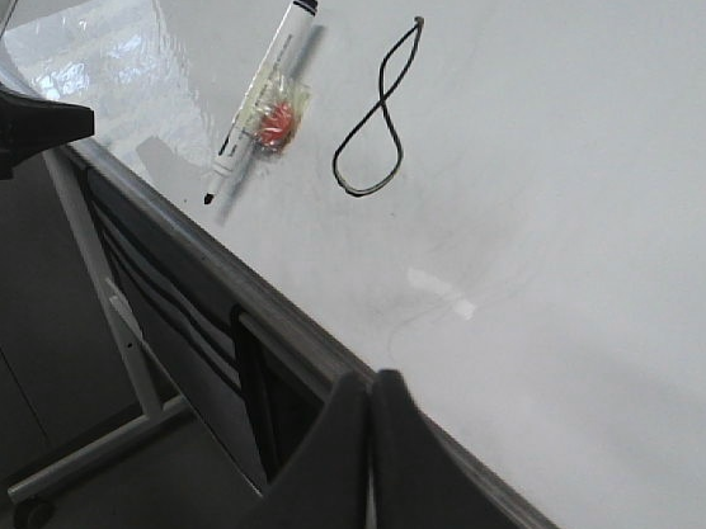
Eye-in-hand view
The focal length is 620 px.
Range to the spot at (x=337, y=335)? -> 0.316 m from the camera.
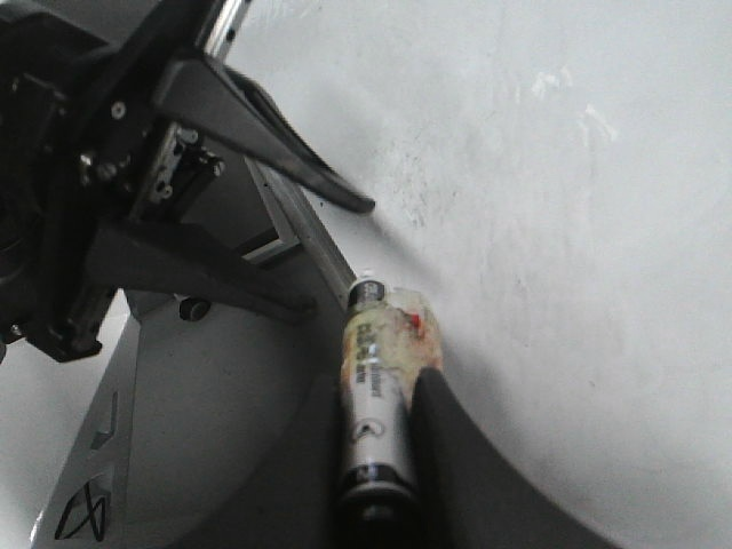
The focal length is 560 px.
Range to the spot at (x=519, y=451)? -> 0.233 m from the camera.
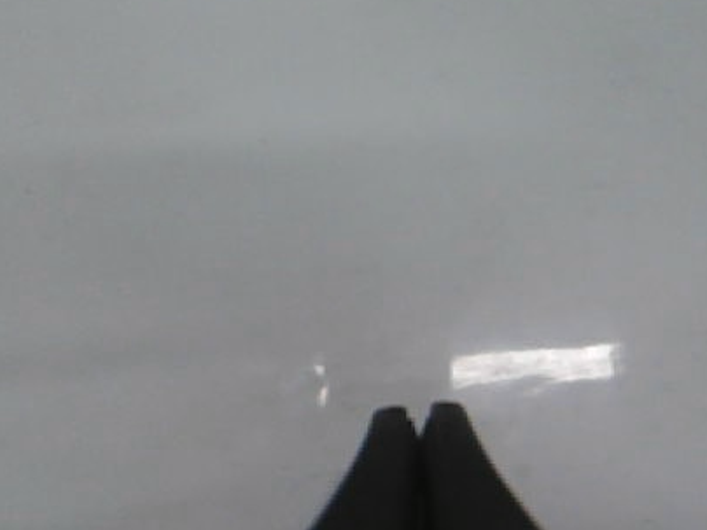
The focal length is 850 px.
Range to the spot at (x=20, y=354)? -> 0.174 m from the camera.
